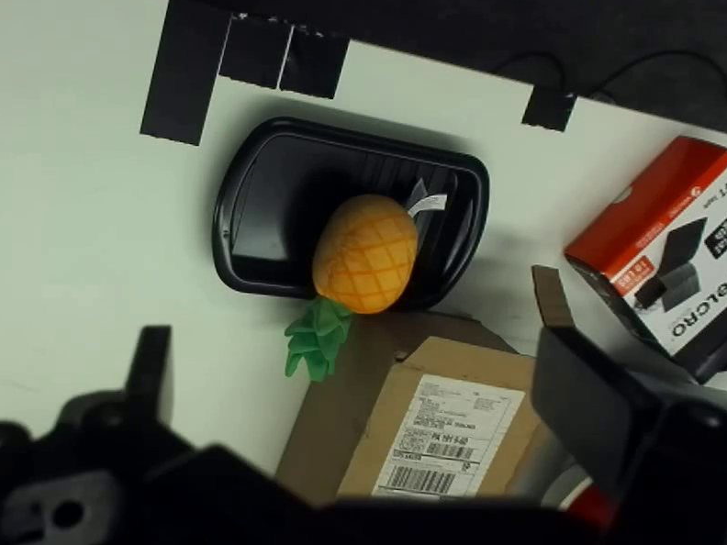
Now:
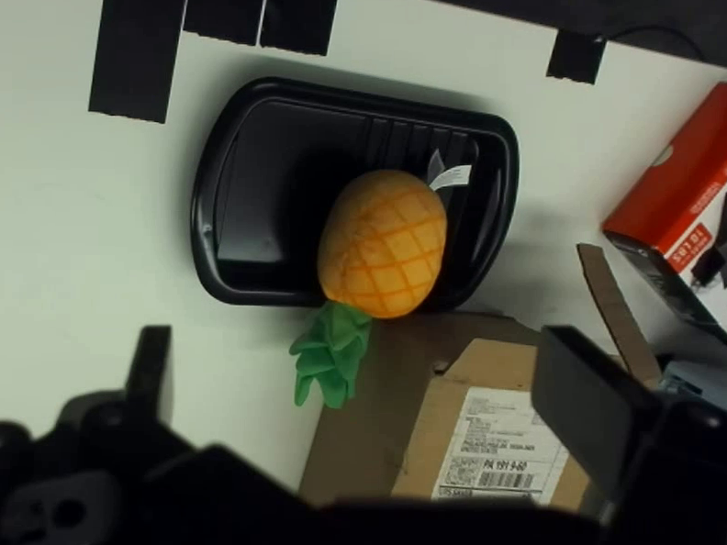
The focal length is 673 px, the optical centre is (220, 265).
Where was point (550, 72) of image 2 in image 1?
[525, 120]
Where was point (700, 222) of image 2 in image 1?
[644, 255]
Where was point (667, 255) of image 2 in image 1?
[613, 280]
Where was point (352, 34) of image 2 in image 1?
[356, 84]
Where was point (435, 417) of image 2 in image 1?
[394, 396]
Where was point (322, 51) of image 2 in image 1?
[330, 96]
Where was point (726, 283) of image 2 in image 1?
[666, 307]
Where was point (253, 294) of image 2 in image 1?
[259, 285]
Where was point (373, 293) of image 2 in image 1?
[352, 293]
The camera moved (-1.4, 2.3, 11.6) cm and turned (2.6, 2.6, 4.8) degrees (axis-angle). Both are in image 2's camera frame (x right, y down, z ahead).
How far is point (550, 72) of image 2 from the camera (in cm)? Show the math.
Match in image 1: (525, 120)
Lens distortion: small
Corrected for the turn = (525, 120) rotated by (-2.6, -2.6, -4.8) degrees = (475, 131)
Disparity in x = 475 - 550 = -75 px
Pixels from centre = 475 - 220 = 255 px
Depth = (focal length · move right - pixels from centre · move ahead) / disparity = (673 · (-1.4) - 255 · 11.6) / (-75) = (-942.2 - 2958) / (-75) = -3900.2 / (-75) = 52.0 cm
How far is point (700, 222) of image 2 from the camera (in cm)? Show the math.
Match in image 1: (644, 255)
Lens distortion: small
Corrected for the turn = (644, 255) rotated by (-2.6, -2.6, -4.8) degrees = (601, 252)
Disparity in x = 601 - 700 = -99 px
Pixels from centre = 601 - 220 = 381 px
Depth = (focal length · move right - pixels from centre · move ahead) / disparity = (673 · (-1.4) - 381 · 11.6) / (-99) = (-942.2 - 4419.6) / (-99) = -5361.8 / (-99) = 54.2 cm
